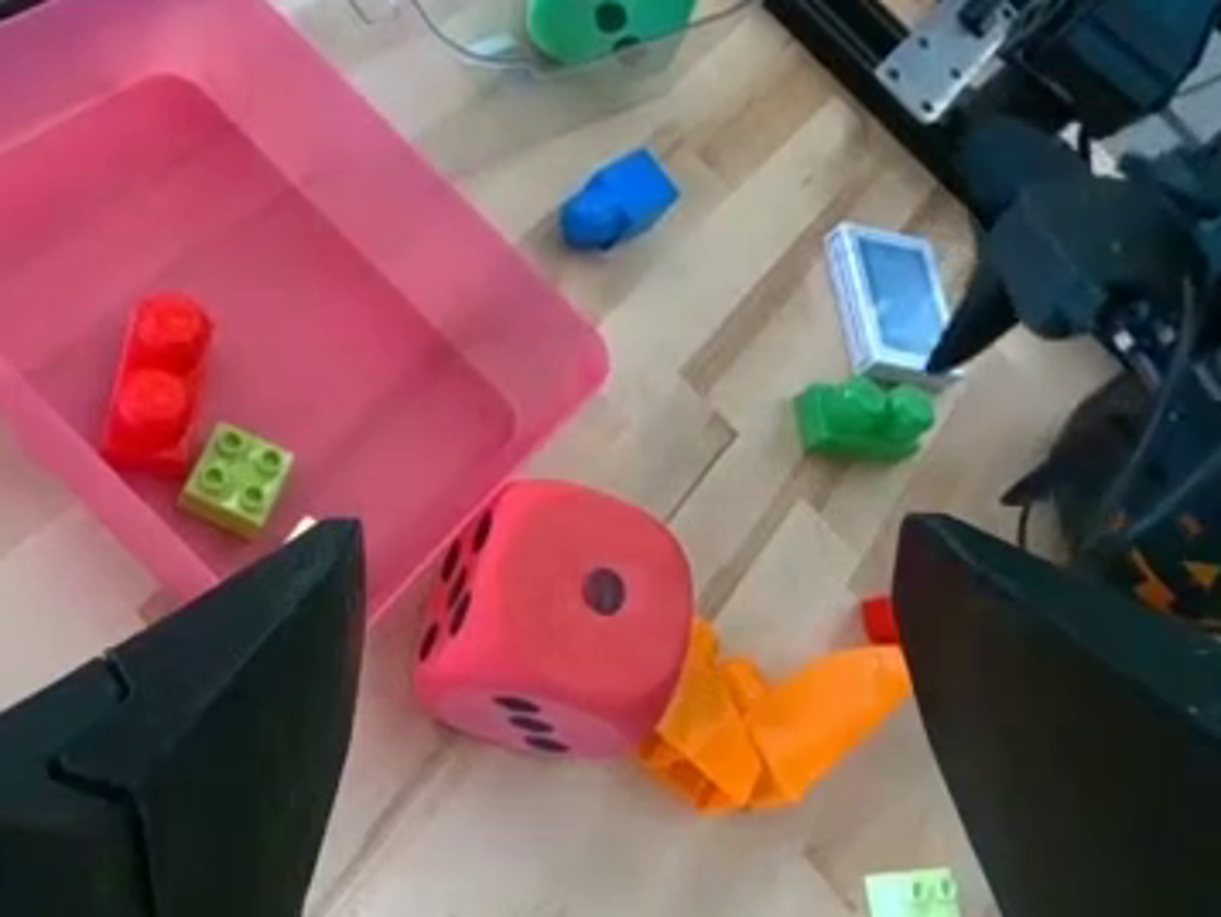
<question>Suppose the red brick at pixel column 159, row 381 gets bumped leftward in the photo. Does that move it toward the centre? Answer in JSON.</question>
<answer>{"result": "no"}</answer>
<question>Relative to the lime brick at pixel column 247, row 467, is the camera's pointing error a leftward one? Answer in JSON.</question>
<answer>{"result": "no"}</answer>
<question>Should a centred tool travel away from or towards the right side of the frame to grab the red brick at pixel column 159, row 381? Answer in JSON.</question>
<answer>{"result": "away from"}</answer>
